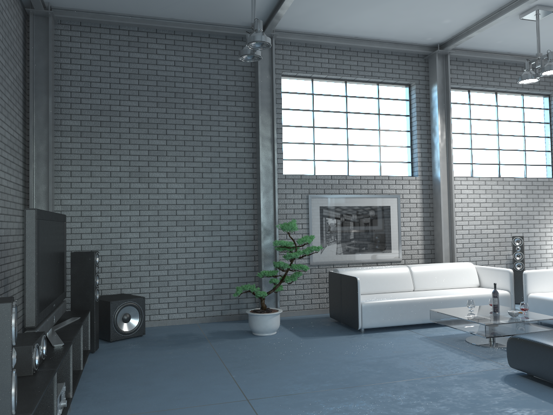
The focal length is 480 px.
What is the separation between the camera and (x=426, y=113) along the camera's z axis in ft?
24.8

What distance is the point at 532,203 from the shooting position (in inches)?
317

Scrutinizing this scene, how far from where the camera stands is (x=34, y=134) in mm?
5737

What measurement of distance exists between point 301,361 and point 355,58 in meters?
4.69

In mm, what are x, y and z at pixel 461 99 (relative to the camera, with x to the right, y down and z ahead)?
(3080, -1794, 7974)

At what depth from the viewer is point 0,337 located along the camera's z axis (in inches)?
59.2

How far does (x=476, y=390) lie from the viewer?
362cm

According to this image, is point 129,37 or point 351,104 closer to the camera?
point 129,37

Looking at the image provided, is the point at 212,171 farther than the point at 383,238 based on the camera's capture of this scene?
No

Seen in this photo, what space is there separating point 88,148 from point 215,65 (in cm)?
204

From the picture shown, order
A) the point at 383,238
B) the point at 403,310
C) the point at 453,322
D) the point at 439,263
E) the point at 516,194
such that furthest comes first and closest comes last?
1. the point at 516,194
2. the point at 383,238
3. the point at 439,263
4. the point at 403,310
5. the point at 453,322

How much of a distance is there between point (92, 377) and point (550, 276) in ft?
17.9

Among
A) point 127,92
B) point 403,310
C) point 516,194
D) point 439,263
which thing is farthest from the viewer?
point 516,194

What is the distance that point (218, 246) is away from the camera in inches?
257

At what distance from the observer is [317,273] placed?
6909 millimetres

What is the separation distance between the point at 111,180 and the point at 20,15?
216 centimetres

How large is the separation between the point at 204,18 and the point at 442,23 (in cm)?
322

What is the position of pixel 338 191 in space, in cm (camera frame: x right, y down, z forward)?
(92, -24, 706)

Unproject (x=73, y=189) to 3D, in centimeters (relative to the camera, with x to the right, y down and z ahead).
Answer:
(-256, -23, 603)

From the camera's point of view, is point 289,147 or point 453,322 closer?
point 453,322

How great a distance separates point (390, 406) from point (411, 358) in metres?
1.27

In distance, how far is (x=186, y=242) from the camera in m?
6.40

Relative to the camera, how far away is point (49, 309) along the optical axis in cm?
347
